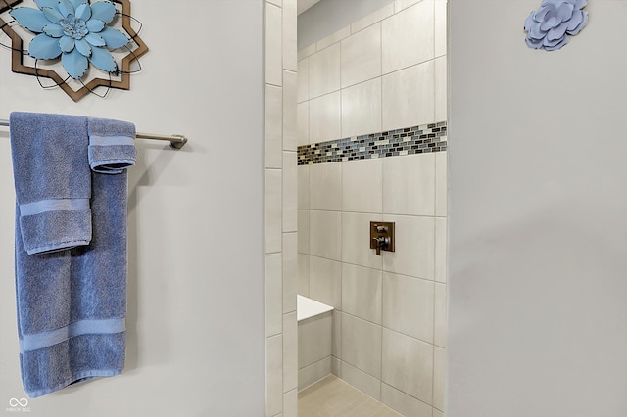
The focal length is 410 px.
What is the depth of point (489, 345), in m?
0.769
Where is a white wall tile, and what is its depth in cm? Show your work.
Location: (273, 210)
Endpoints: (272, 252), (273, 169)
Apparent span = sqrt((273 - 272)^2 + (252 - 169)^2) = 83 px
Actual span: about 29.1 cm
Distance = focal length * actual span / apparent span = 410 * 29.1 / 83 = 143.7 cm
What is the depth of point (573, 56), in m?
0.678
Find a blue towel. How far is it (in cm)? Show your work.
Location: (75, 294)
Endpoints: (52, 392), (113, 121)
Apparent span = sqrt((113 - 52)^2 + (392 - 121)^2) = 278 px
Actual span: about 72.7 cm
Distance = focal length * actual span / apparent span = 410 * 72.7 / 278 = 107.2 cm
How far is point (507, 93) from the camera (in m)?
0.745
